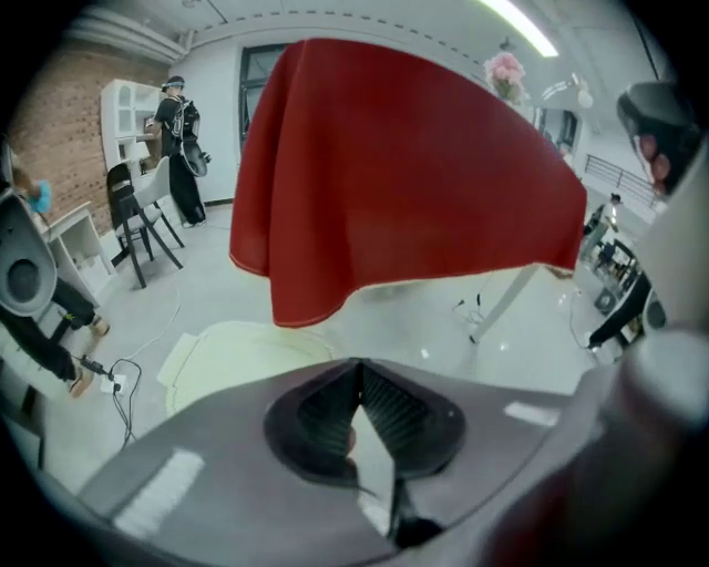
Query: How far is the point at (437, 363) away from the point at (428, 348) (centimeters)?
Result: approx. 8.0 cm
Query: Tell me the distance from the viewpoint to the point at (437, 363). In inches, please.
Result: approx. 24.9 in
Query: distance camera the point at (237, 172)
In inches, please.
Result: approx. 78.0 in
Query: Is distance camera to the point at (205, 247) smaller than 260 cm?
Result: yes
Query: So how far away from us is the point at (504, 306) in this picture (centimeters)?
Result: approx. 58.5 cm
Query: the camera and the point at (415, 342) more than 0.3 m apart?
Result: yes
